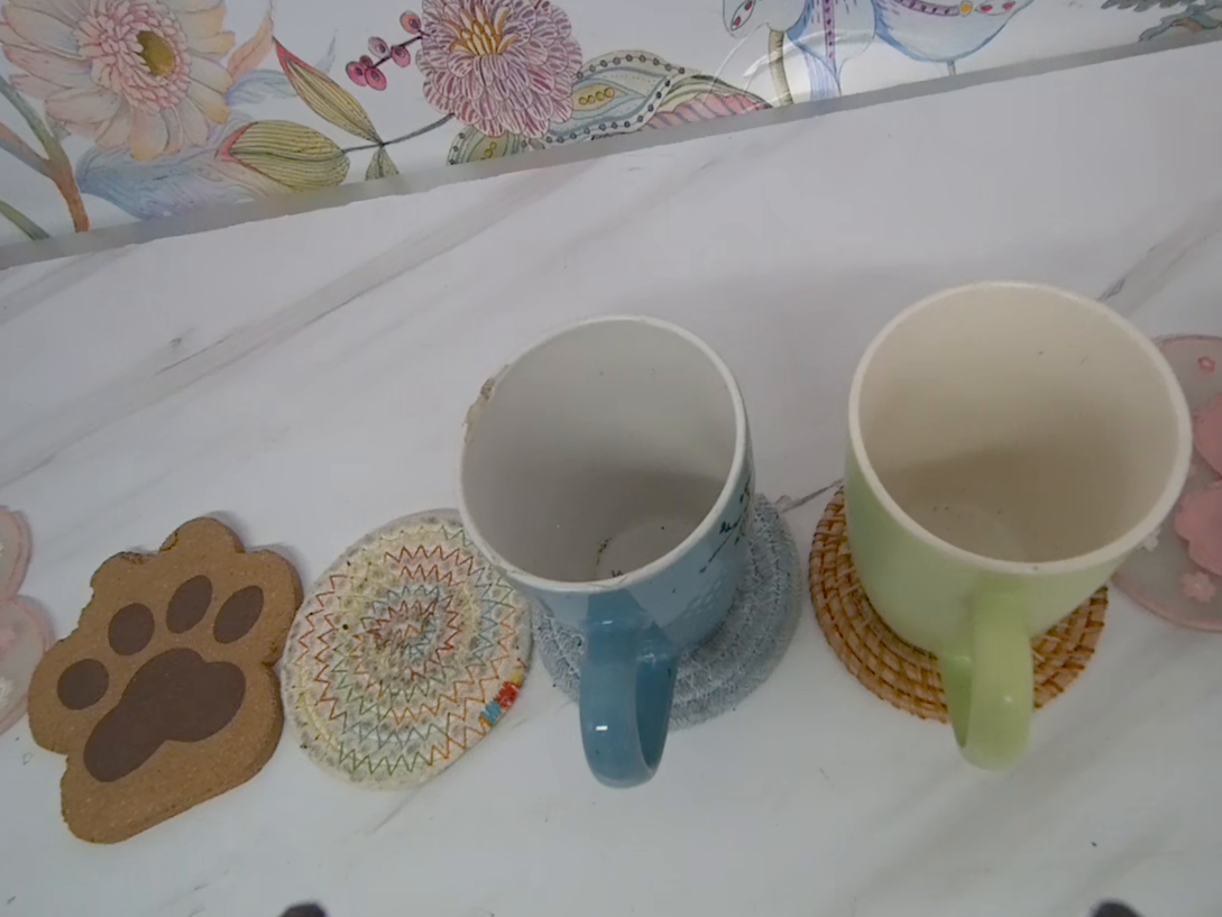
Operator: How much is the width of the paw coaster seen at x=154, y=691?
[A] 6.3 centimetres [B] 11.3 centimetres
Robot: B
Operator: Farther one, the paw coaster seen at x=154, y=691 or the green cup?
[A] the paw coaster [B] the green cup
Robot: A
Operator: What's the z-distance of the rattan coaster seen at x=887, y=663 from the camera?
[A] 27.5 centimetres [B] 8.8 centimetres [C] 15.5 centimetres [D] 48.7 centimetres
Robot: A
